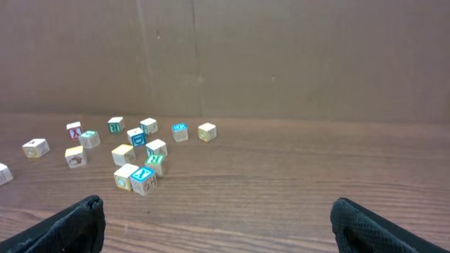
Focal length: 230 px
<question>Is the cream picture cube at x=207, y=129 at a distance of less than 270 mm from the tips of the gripper fingers? Answer yes or no.</question>
<answer>no</answer>
<question>Determine if the picture-face cube at x=143, y=176 is positioned left of the end effector. Answer yes or no.</question>
<answer>yes</answer>
<question>Given the gripper's current pointing direction, how far ahead of the fingertips is the picture-face cube at x=143, y=176, in millimetres? Just the number.</question>
<answer>228</answer>
